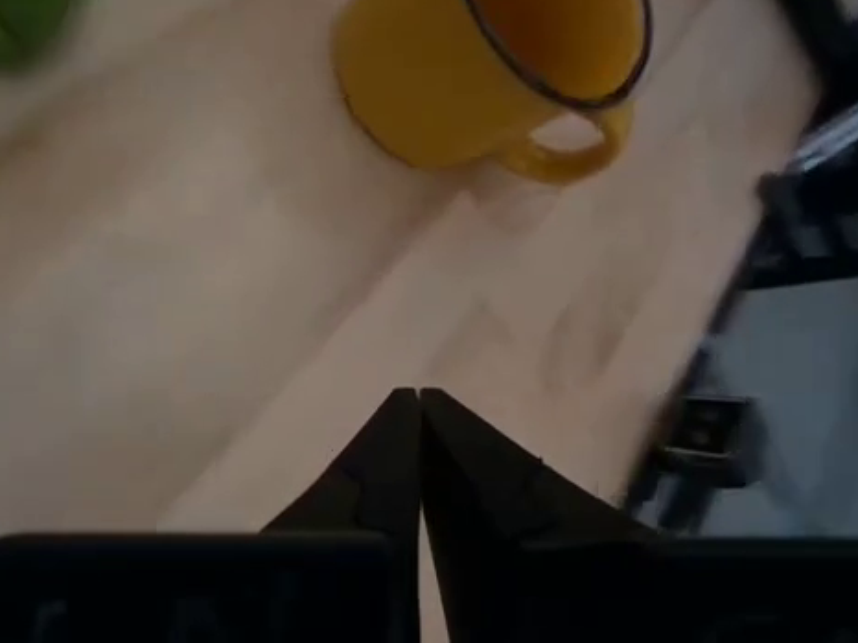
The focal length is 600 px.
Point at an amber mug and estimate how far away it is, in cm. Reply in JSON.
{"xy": [490, 63], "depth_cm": 22.8}
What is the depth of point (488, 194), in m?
0.340
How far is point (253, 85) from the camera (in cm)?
27.2
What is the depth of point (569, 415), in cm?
35.7
